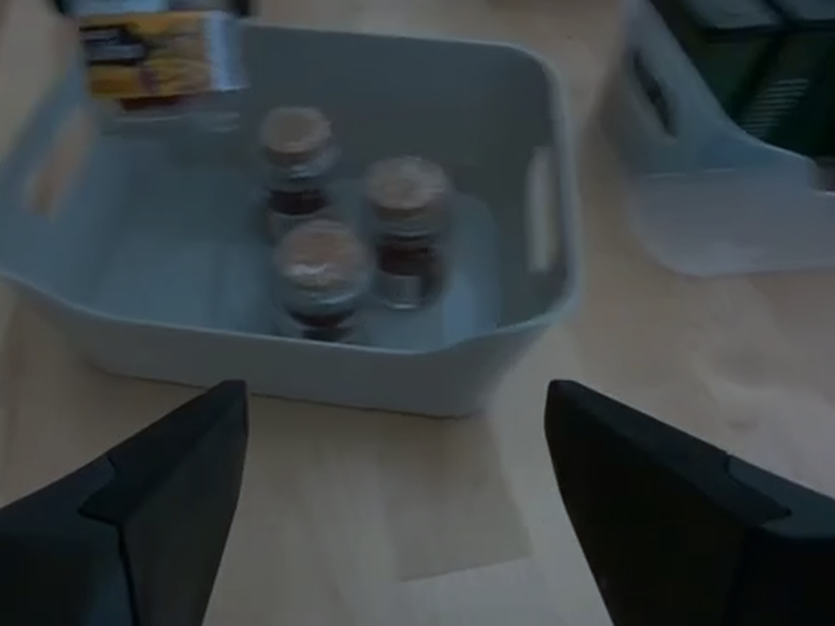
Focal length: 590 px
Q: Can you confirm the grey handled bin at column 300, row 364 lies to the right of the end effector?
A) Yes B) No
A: B
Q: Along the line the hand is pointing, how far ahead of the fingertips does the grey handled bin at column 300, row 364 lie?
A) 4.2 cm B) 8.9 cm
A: B
